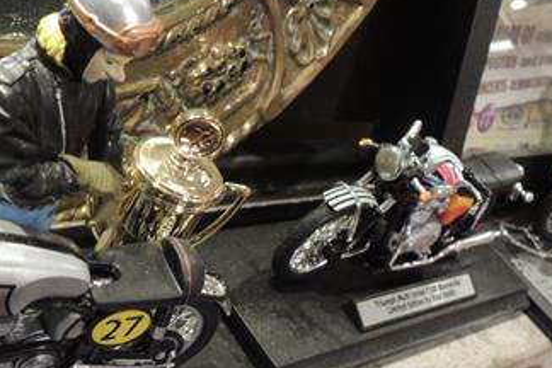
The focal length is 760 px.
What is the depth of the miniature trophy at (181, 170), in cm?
31.6
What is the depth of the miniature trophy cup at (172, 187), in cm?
31.6
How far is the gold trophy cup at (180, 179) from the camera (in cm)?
31.6
